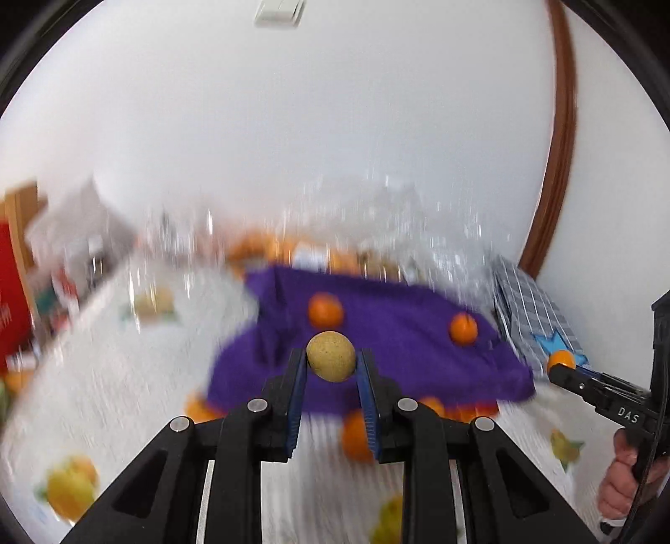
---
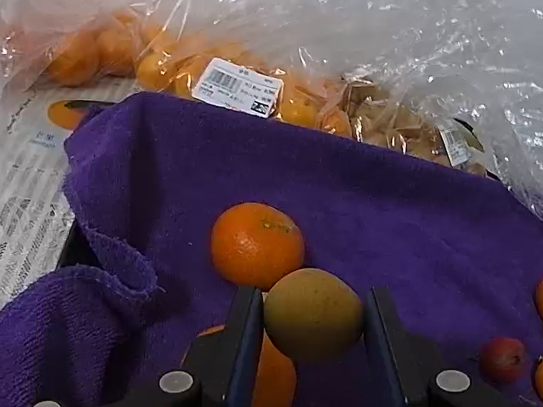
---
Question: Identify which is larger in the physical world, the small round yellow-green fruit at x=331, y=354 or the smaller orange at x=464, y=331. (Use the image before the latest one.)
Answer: smaller orange

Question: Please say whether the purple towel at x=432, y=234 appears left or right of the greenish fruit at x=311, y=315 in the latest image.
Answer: right

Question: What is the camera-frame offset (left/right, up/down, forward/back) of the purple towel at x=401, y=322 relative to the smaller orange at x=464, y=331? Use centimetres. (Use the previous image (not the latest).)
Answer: left: 8.5, up: 1.2, forward: 3.4

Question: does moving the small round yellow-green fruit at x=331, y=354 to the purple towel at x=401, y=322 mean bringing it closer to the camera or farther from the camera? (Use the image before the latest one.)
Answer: farther

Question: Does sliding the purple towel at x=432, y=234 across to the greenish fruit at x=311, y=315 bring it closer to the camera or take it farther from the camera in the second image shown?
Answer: closer

